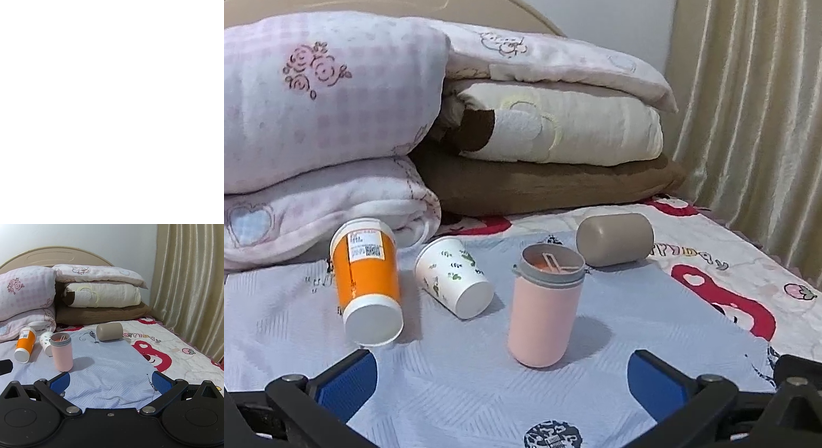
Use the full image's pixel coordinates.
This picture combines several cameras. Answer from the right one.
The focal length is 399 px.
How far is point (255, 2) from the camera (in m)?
0.681
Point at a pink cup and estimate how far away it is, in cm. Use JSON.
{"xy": [542, 308], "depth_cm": 34.9}
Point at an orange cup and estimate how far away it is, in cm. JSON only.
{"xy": [367, 287], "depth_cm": 37.5}
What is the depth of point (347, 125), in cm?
45.8
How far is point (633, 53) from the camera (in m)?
1.264
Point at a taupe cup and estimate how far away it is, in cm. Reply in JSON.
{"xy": [614, 239], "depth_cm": 56.0}
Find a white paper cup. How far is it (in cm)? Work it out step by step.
Position in the image: (455, 277)
Opposite edges: (427, 245), (478, 315)
Size in the image = √((478 − 427)² + (315 − 245)²) = 87 px
True size ≈ 10.1 cm
Distance = focal length × true size / size in the image = 399 × 10.1 / 87 = 46.3 cm
